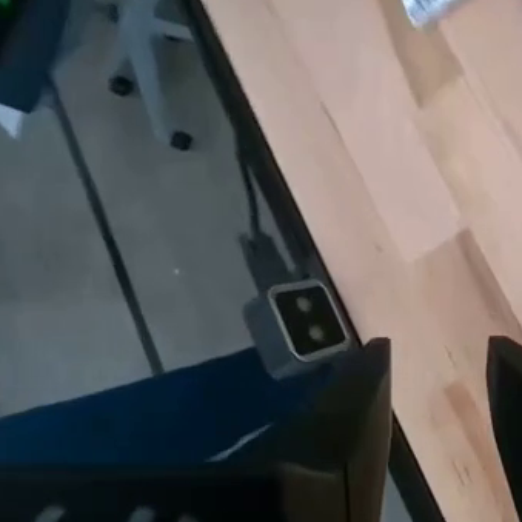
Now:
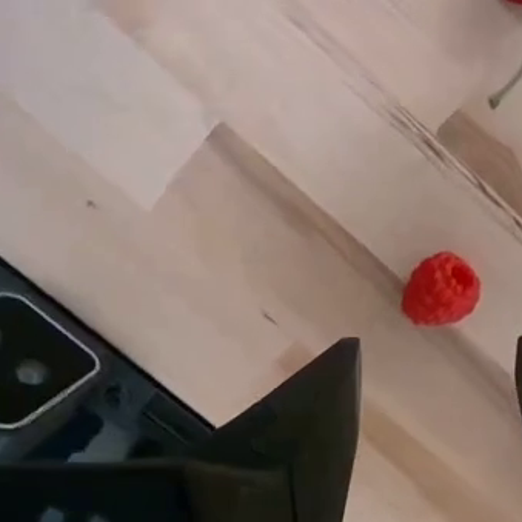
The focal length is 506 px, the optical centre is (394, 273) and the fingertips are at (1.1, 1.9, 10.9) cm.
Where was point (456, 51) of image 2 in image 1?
out of view
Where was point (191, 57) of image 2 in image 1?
[464, 183]
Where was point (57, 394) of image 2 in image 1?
[323, 350]
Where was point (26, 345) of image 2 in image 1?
[318, 316]
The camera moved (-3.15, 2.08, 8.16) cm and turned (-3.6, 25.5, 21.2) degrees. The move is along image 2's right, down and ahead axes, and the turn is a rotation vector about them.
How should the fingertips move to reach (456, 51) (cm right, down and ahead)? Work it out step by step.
Match in image 1: out of view, so can't triangulate
Depth ≈ 16.0 cm
Right of the camera = (x - centre x) * depth / focal length = (456 - 394) * 16.0 / 506 = 2.0 cm
Down from the camera = (y - centre y) * depth / focal length = (51 - 273) * 16.0 / 506 = -7.0 cm
From the fingertips = (right, down, depth) - fingertips = (2.0, -7.0, 16.0) - (1.1, 1.9, 10.9) = (0.9, -8.9, 5.1) cm
Would closing now pinch that exact spot? no
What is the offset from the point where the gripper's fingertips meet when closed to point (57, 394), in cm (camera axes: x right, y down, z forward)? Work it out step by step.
Match in image 1: (323, 350)
Lens distortion: too large to triangulate
Depth ≈ 15.8 cm
Right of the camera ≈ -10.7 cm
Down from the camera ≈ 3.9 cm
From the fingertips = (right, down, depth) - fingertips = (-10.7, 3.9, 15.8) - (1.1, 1.9, 10.9) = (-11.8, 2.0, 4.9) cm
Would closing now pinch that exact spot? no
